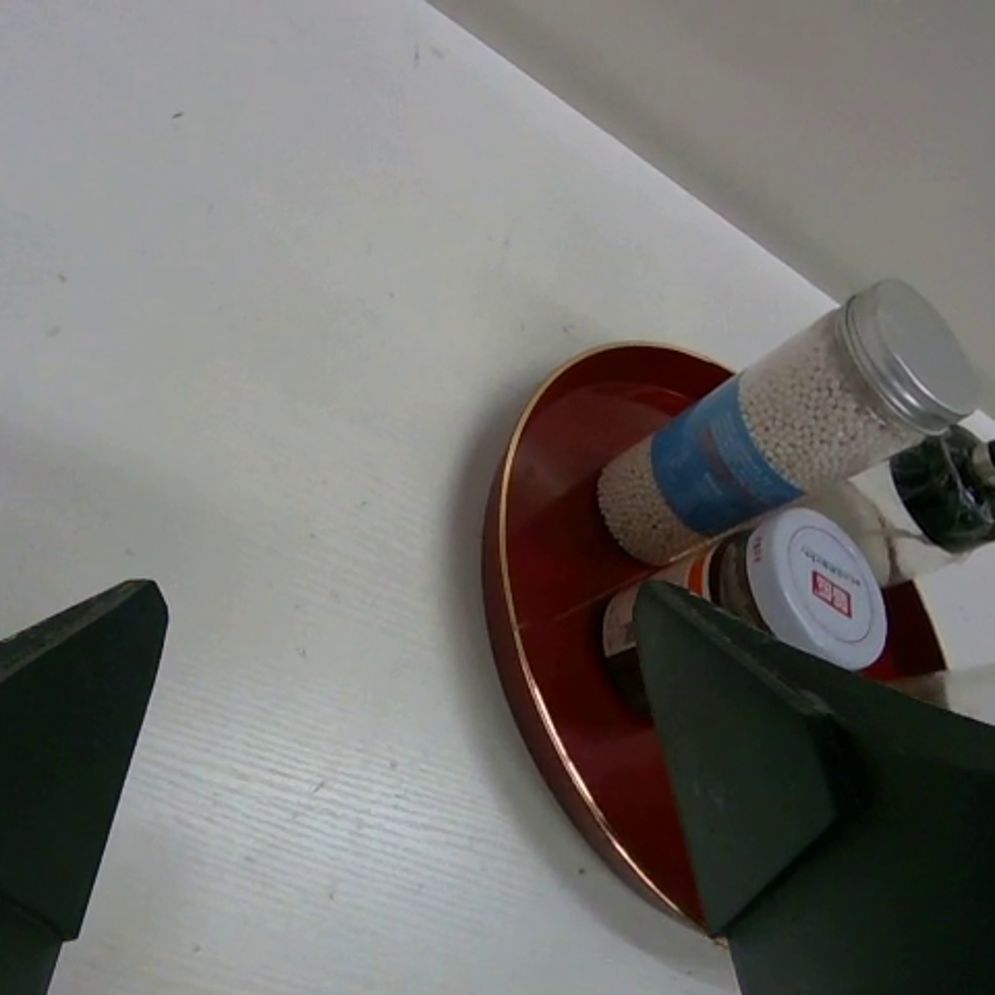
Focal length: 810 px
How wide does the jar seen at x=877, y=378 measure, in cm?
Approx. 5 centimeters
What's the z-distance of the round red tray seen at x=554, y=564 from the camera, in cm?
Approx. 36 centimeters
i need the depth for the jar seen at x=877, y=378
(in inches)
Approx. 11 inches
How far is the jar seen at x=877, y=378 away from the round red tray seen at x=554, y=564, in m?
Approx. 0.15 meters
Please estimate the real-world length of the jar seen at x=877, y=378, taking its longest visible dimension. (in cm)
Approx. 16 centimeters
